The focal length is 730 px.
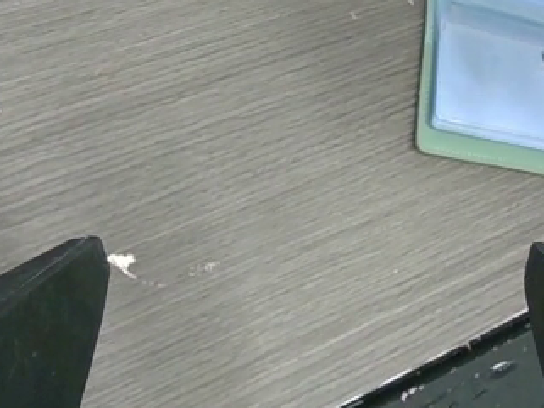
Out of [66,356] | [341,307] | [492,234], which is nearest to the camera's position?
[66,356]

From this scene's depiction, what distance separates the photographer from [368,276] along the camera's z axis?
1.160ft

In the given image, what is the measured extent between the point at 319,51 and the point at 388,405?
0.174 metres

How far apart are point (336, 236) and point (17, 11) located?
0.177 m

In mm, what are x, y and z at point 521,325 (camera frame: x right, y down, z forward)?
(130, 63, 375)

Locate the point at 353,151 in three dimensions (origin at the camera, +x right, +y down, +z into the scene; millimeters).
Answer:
(41, -26, 359)

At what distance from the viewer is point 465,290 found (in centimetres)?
36.5

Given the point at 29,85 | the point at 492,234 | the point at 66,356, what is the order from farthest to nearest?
the point at 492,234 → the point at 29,85 → the point at 66,356

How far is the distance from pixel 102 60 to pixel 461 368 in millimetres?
226

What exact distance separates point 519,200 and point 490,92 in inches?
2.34

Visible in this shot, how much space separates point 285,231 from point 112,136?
9.0cm

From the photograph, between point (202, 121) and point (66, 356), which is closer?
point (66, 356)

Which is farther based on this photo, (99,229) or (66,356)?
(99,229)

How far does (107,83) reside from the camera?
0.333 m

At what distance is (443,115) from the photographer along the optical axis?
0.366 metres

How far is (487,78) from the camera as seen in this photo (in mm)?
375

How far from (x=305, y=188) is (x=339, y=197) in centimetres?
1.8

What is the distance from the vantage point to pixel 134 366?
12.68 inches

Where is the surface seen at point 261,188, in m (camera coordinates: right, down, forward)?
(-0.004, -0.007, 0.345)

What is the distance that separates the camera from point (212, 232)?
0.337 meters

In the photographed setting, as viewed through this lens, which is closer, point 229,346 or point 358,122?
point 229,346

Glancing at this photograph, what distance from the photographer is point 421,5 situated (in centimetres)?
37.8

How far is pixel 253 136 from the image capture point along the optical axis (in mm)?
347
